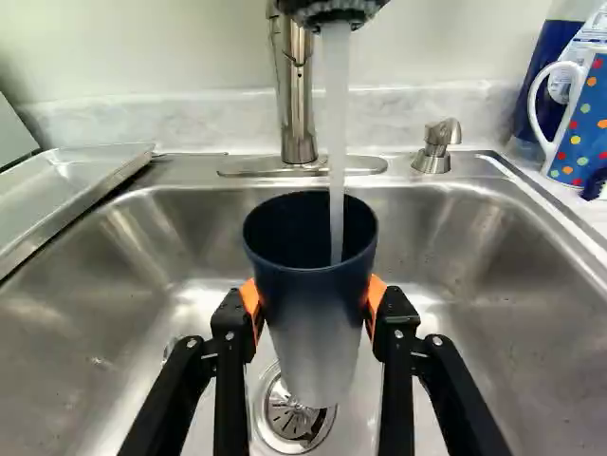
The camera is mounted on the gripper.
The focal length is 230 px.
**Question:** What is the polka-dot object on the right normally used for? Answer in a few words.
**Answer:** Drinking hot beverages

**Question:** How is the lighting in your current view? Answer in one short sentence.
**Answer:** The scene is brightly lit, with shiny reflections on the metal surfaces.

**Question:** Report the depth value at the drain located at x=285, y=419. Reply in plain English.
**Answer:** The depth of the drain located at x=285, y=419 is 29.5cm.

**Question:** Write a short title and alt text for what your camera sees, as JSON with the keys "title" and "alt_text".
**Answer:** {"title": "Filling a Cup at the Sink", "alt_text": "A gripper with black arms and orange pads holds a dark cup under running water in a stainless steel sink."}

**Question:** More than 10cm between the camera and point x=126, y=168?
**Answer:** yes

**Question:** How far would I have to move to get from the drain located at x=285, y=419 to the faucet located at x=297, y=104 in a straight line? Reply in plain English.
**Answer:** A straight line from the drain located at x=285, y=419 to the faucet located at x=297, y=104 would be 39.6cm long.

